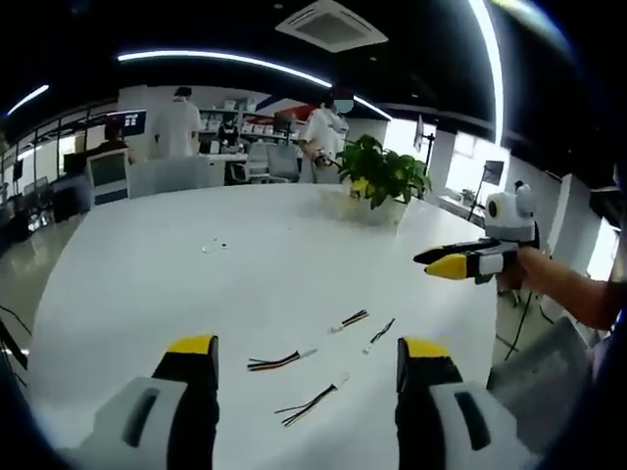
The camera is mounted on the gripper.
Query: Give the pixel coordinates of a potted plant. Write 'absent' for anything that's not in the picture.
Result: (379, 176)
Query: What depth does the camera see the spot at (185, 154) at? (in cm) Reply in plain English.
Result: Looking through the camera, the spot at (185, 154) is about 187.1 centimetres away.
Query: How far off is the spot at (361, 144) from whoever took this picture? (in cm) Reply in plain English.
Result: In camera coordinates, the spot at (361, 144) has a depth of 71.7 centimetres.
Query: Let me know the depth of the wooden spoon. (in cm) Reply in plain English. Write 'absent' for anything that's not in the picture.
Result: absent
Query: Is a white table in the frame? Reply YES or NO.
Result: YES
